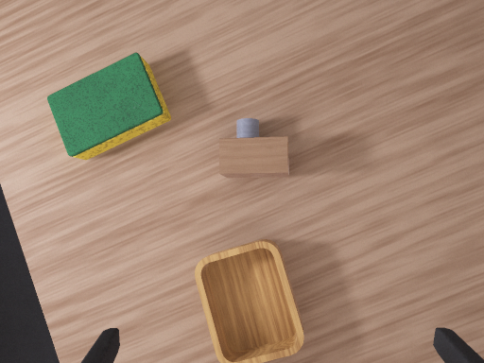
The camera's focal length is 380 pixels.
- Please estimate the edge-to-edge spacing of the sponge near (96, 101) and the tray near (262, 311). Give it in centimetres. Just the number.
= 14.4
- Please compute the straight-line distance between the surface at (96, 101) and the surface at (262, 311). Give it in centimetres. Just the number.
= 26.3
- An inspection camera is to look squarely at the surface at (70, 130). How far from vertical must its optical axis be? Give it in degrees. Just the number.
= 0
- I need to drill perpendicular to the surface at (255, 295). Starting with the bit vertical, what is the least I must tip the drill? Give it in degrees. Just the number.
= 0
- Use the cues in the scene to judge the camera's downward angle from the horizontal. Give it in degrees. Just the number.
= 81
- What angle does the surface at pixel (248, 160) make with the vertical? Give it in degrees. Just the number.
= 90
